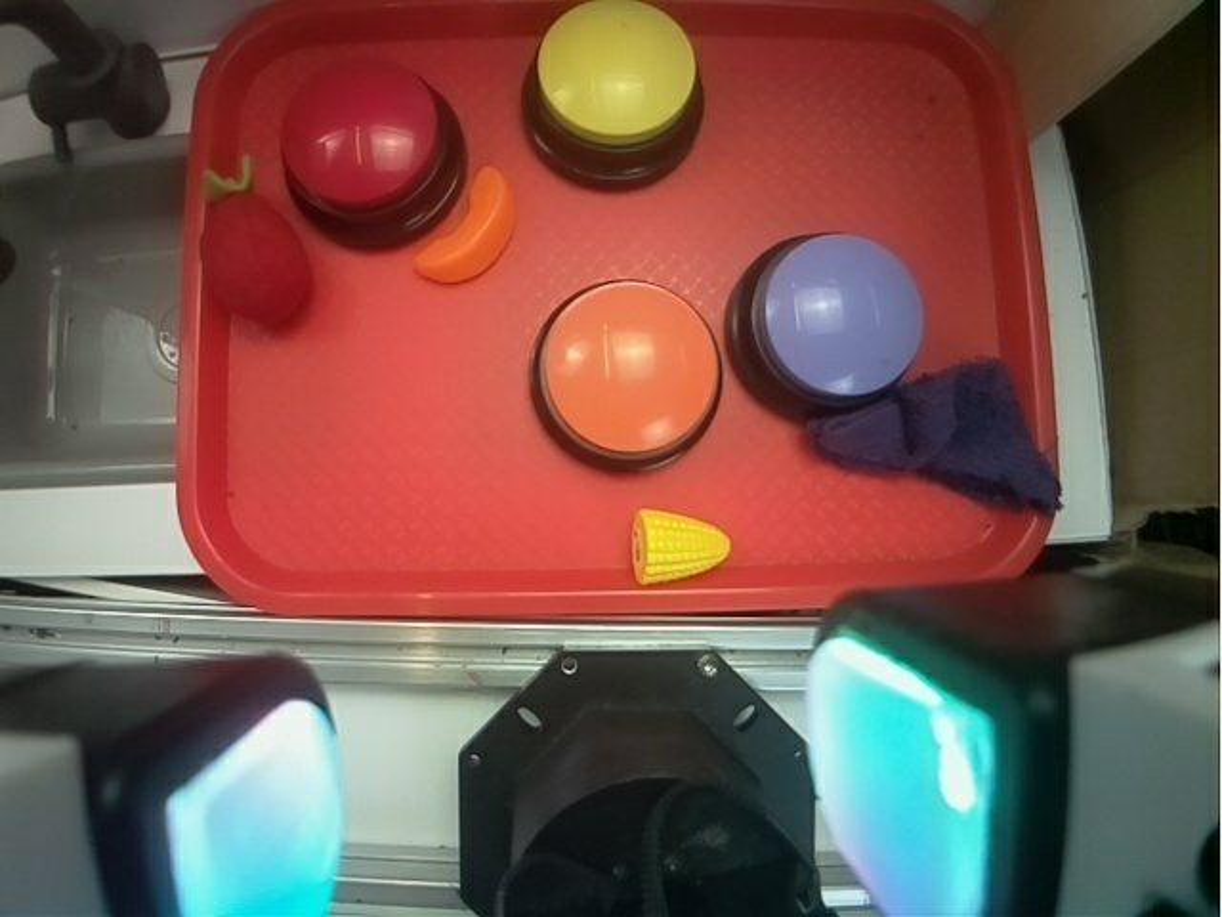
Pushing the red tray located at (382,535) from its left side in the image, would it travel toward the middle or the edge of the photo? the middle
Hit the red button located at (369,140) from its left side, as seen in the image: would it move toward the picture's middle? yes
